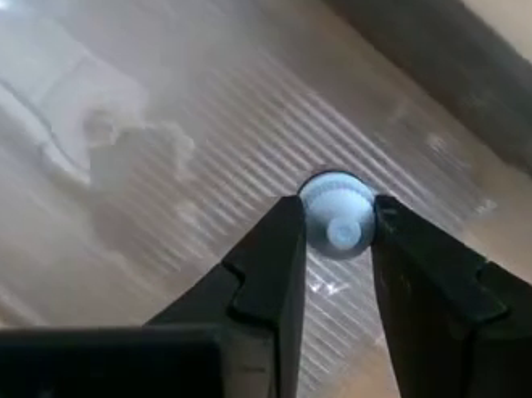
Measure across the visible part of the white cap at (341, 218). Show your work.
True size ≈ 1.8 cm
Edges: (332, 172), (349, 256)
Size in pixels = √((349 - 332)² + (256 - 172)²) = 86 px
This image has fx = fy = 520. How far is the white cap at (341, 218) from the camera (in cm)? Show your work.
Depth = focal length · true size / size in pixels = 520 · 1.8 / 86 = 10.9 cm
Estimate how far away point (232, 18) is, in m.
0.150
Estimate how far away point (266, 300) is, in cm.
6.4
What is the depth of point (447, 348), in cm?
6.5
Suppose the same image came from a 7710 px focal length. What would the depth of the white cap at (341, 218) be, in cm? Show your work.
Depth = focal length · true size / size in pixels = 7710 · 1.8 / 86 = 161.4 cm
